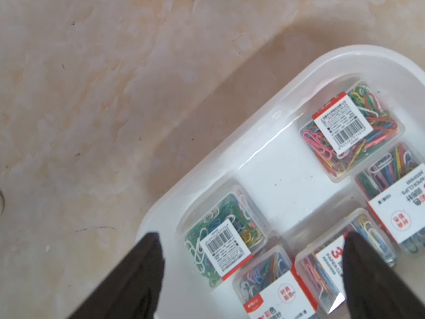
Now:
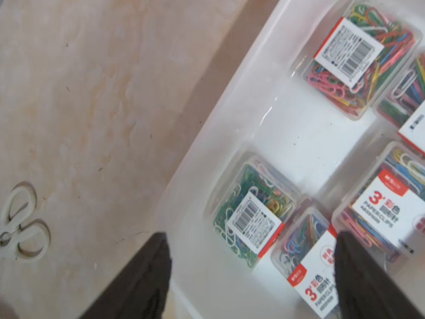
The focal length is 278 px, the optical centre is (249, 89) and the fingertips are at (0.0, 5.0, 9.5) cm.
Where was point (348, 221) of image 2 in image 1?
[308, 266]
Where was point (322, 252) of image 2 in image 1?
[281, 289]
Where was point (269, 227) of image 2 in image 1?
[238, 255]
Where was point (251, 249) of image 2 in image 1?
[216, 270]
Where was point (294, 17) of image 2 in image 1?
[307, 84]
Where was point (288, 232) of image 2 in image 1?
[253, 263]
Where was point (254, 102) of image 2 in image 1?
[251, 141]
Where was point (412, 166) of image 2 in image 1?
[371, 232]
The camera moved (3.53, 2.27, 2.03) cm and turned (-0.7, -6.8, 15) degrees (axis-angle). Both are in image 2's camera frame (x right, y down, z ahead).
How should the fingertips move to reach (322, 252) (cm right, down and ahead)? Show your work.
Same point in image 1: (281, 289)
Lens distortion: small, but non-square pixels can throw off triangulation
Depth by eye: about 18.8 cm
Right of the camera: about 4.9 cm
Down from the camera: about 10.3 cm
From the fingertips = (right, down, depth) - fingertips = (4.9, 10.3, 18.8) - (0.0, 5.0, 9.5) = (4.9, 5.3, 9.3) cm
Is that point where the fingertips would close? no
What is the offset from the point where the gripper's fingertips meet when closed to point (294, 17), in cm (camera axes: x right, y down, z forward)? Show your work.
Same point in image 1: (307, 84)
Lens distortion: small
Without the rotation = (307, 84) rotated by (0.7, 6.8, -15) degrees = (338, 61)
Shift in x = 338 - 294 = 44 px
Pixels from centre = 338 - 249 = 89 px
Depth = (focal length * move right - pixels from centre * move ahead) / shift = (278 * 3.53 - 89 * 2.03) / 44 = (981.34 - 180.67) / 44 = 800.67 / 44 = 18.2 cm
Right of the camera: about 2.9 cm
Down from the camera: about -4.4 cm
From the fingertips = (right, down, depth) - fingertips = (2.9, -4.4, 18.2) - (0.0, 5.0, 9.5) = (2.9, -9.4, 8.7) cm
Is that point where the fingertips would close? no
